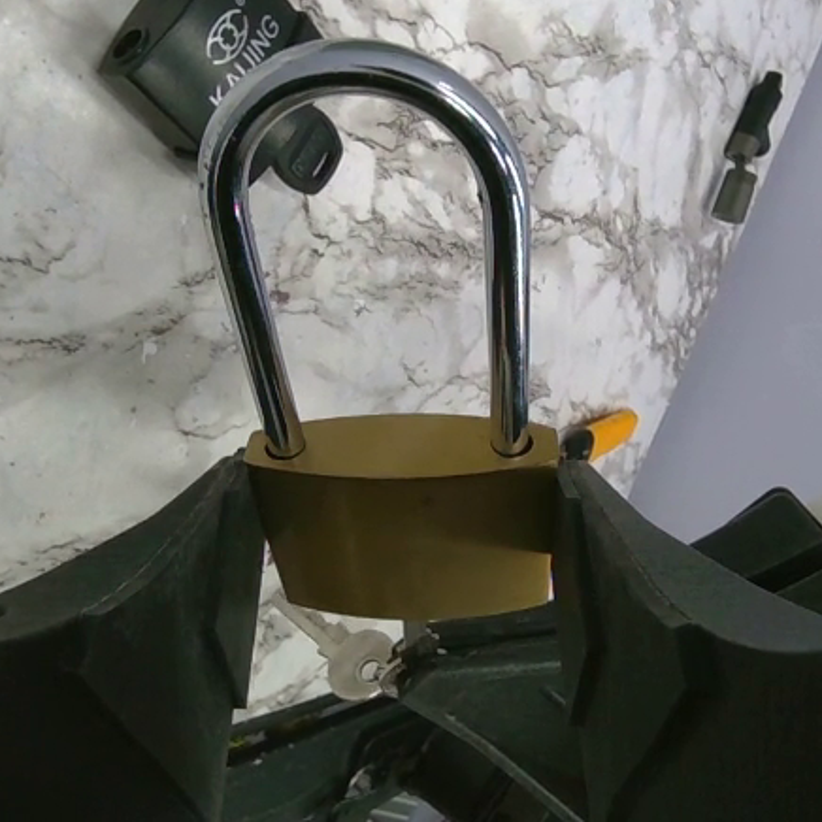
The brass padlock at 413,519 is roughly 4cm across.
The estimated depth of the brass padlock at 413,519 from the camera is 13cm.
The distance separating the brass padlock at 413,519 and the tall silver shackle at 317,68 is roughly 7cm.
